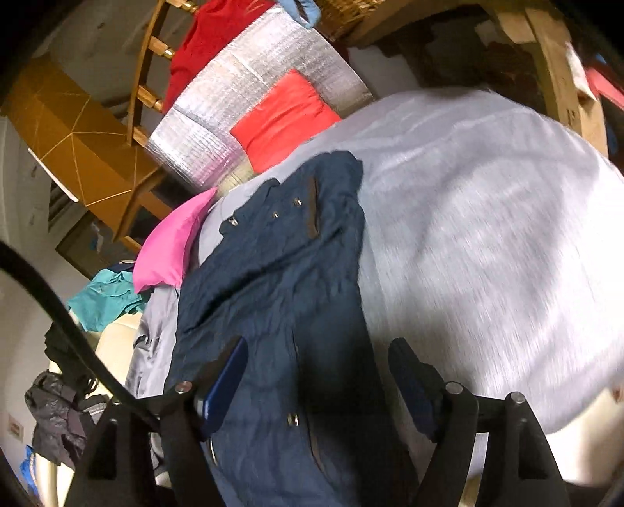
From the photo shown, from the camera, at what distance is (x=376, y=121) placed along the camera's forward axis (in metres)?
0.42

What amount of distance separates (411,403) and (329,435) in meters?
0.10

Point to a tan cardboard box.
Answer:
(78, 129)

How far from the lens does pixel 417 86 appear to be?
72.0 cm

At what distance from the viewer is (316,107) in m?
0.70

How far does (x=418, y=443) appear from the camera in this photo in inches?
4.62

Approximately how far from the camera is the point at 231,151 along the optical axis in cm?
96.3

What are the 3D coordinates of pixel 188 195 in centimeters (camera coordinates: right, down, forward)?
(-67.0, -41.7, 109.1)

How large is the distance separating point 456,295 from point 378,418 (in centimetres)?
10.2

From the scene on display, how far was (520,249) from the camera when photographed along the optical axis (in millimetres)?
125

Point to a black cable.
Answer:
(58, 312)

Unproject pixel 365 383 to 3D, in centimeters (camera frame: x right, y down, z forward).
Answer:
(3.5, 7.7, 15.5)

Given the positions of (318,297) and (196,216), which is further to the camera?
(196,216)

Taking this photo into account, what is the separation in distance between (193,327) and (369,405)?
373mm

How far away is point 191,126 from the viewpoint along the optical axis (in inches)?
32.84

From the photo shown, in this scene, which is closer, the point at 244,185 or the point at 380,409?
the point at 380,409

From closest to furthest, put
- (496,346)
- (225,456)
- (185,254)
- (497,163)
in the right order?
(496,346)
(497,163)
(225,456)
(185,254)

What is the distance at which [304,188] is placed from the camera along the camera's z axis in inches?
12.86

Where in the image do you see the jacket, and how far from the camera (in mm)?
(272, 281), 286 mm

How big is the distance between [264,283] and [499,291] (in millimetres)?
257

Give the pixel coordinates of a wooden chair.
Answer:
(144, 90)
